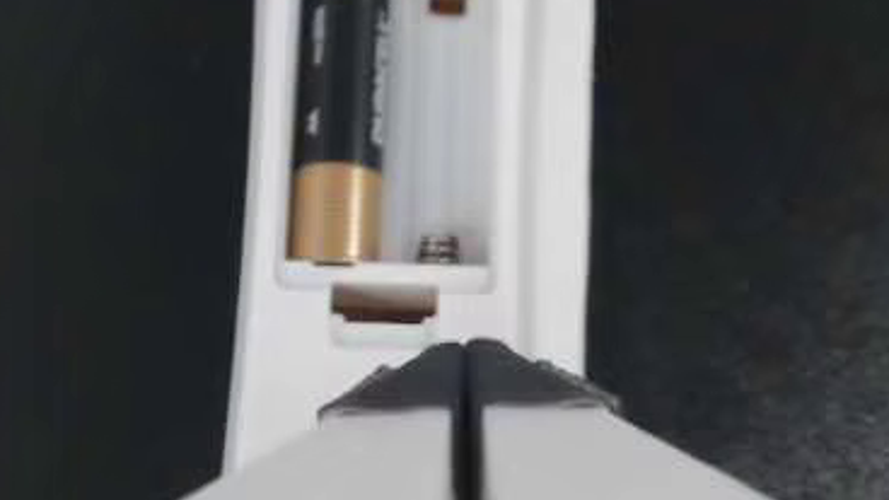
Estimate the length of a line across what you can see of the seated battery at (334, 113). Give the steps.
Real size ≈ 1.4 cm
Endpoints: (295, 111), (384, 116)
Size in the image = √((384 - 295)² + (116 - 111)²) = 89 px
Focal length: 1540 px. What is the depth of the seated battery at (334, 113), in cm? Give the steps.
Depth = focal length × real size / size in the image = 1540 × 1.4 / 89 = 24.2 cm
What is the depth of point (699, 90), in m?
0.27
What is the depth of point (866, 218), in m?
0.26
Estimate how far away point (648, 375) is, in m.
0.25
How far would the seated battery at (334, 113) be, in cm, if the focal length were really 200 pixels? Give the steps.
Depth = focal length × real size / size in the image = 200 × 1.4 / 89 = 3.1 cm
